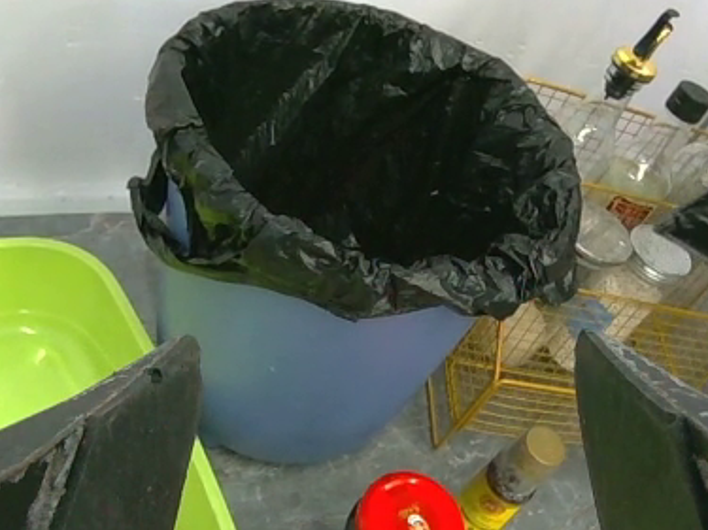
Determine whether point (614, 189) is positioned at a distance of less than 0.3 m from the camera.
No.

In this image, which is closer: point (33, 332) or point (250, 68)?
Point (250, 68).

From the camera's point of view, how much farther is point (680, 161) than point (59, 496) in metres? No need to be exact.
0.52 m.

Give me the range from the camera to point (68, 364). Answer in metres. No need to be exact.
0.57 m.

